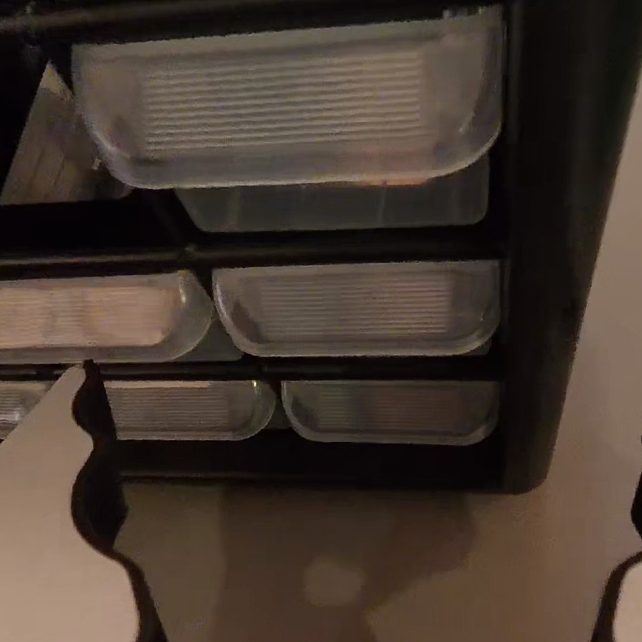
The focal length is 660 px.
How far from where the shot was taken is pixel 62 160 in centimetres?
15.9

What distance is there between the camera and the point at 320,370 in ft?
0.508

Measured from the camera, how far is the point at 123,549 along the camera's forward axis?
0.718 ft

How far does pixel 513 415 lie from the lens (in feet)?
0.489

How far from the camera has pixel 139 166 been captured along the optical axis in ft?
0.340

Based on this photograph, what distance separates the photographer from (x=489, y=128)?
3.44 inches

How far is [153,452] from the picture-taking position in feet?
0.689

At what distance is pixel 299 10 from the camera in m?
0.081

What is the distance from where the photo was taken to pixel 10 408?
0.194 meters
